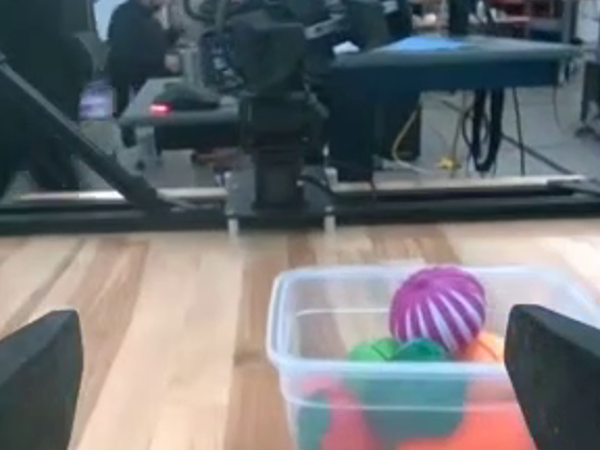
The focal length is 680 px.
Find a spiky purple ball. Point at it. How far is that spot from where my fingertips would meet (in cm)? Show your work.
Where the fingertips would meet: pixel (297, 334), depth ≈ 10.9 cm
Spiky purple ball: pixel (440, 303), depth ≈ 36.7 cm
Forward = object depth − fingertip depth = 36.7 − 10.9 = 25.8 cm
Right of the fingertips ≈ 10.3 cm
Down from the fingertips ≈ 2.7 cm
Distance = √(forward² + right² + down²) = √(25.8² + 10.3² + 2.7²) = 27.9 cm
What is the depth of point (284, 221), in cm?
75.3
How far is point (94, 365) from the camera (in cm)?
49.7
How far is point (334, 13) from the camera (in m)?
0.580
